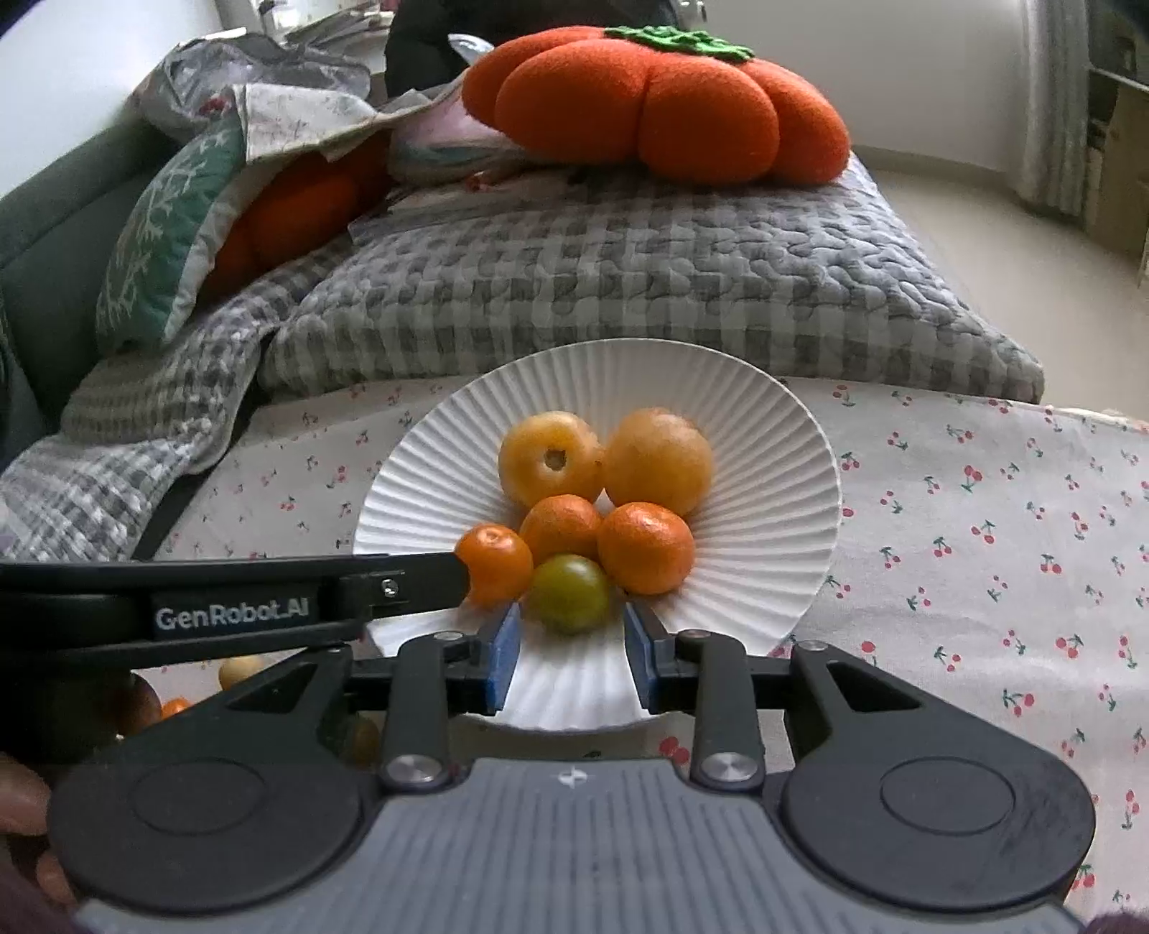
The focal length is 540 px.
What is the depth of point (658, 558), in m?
0.20
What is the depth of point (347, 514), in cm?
31.1
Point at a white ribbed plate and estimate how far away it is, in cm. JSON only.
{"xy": [776, 460], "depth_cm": 22.3}
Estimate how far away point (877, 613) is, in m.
0.20
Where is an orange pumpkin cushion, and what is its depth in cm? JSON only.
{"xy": [661, 101], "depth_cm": 31.7}
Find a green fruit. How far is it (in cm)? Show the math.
Pixel: (573, 593)
Edge pixels: (525, 595), (612, 595)
Span in pixels = 612 - 525 = 87 px
Real span ≈ 3.3 cm
Depth = focal length × real span / span in pixels = 540 × 3.3 / 87 = 20.5 cm
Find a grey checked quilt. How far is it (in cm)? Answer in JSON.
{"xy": [611, 288], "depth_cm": 32.7}
